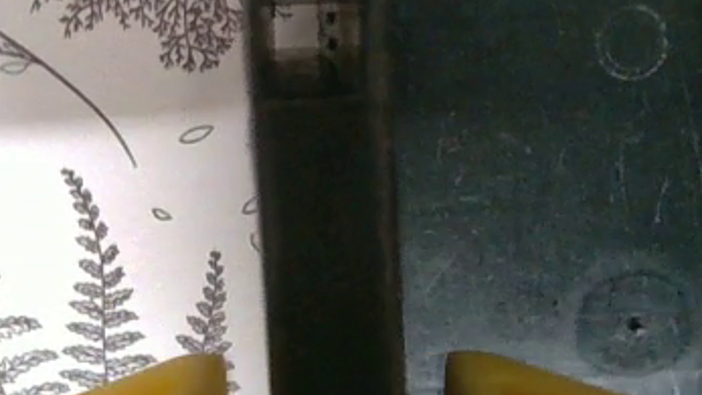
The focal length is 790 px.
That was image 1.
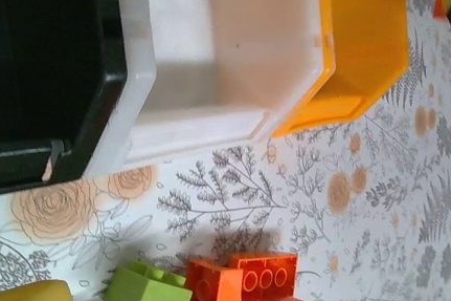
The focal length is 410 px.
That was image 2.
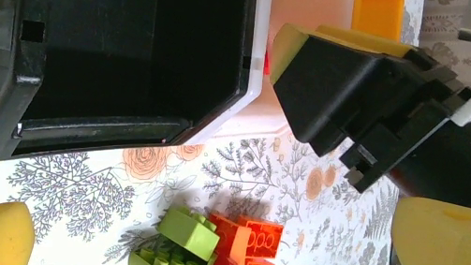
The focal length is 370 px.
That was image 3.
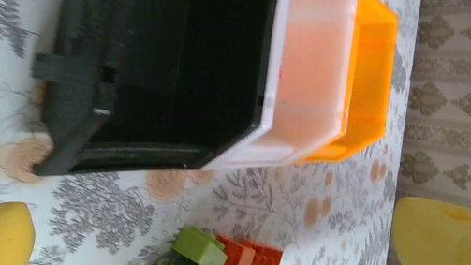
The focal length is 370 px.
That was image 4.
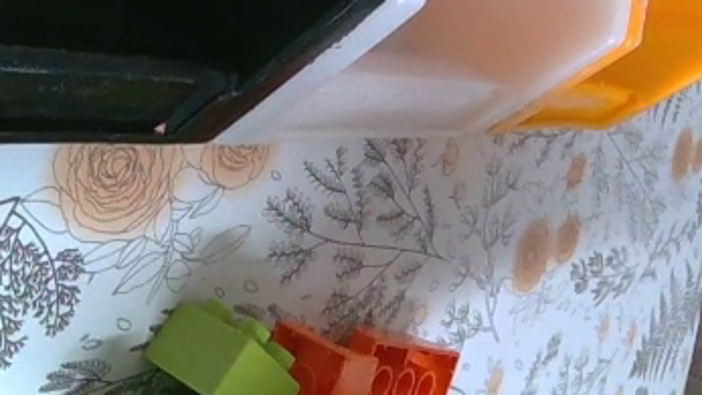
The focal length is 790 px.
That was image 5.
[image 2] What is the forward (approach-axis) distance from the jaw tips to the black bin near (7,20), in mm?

114 millimeters

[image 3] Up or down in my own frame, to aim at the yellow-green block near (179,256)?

down

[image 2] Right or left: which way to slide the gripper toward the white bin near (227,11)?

left

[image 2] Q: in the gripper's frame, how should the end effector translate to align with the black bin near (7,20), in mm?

left 114 millimeters, up 44 millimeters

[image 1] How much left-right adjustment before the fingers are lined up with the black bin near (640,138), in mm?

right 52 millimeters

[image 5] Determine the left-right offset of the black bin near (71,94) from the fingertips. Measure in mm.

left 50 millimeters

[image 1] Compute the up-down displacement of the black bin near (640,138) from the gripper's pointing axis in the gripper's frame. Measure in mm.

up 8 millimeters

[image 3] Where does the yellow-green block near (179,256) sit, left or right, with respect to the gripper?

left

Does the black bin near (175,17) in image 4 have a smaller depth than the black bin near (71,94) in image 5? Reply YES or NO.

NO

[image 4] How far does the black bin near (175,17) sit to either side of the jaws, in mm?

left 25 millimeters

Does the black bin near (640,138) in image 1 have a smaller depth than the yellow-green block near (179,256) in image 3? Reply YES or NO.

YES

